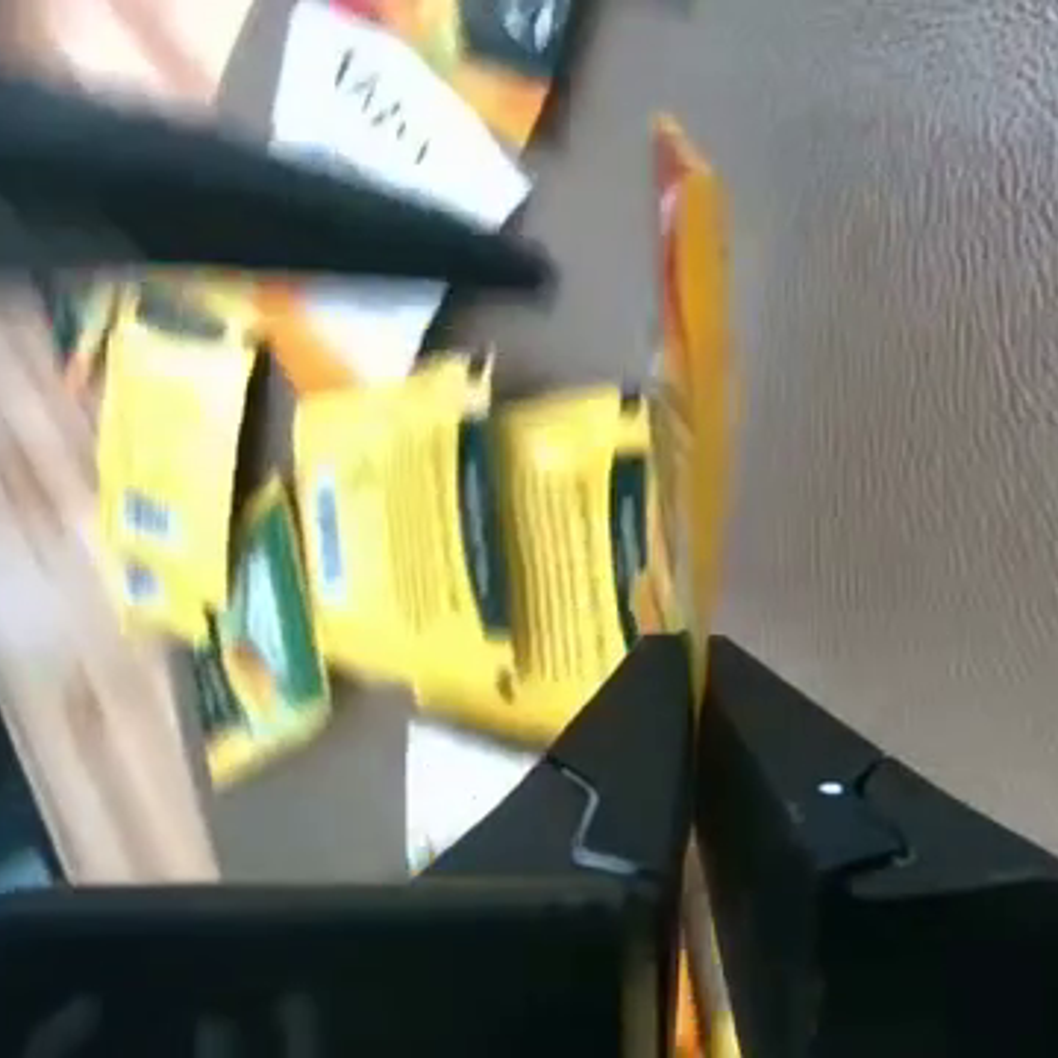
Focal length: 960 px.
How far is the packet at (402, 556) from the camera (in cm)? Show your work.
Actual size ≈ 6.4 cm
Edge pixels: (390, 387), (413, 689)
Size in the image = sqrt((413 - 390)^2 + (689 - 387)^2) = 303 px
Depth = focal length * actual size / size in the image = 960 * 6.4 / 303 = 20.3 cm
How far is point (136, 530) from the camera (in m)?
0.27
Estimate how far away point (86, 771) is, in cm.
36.7
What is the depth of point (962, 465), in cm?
13.5
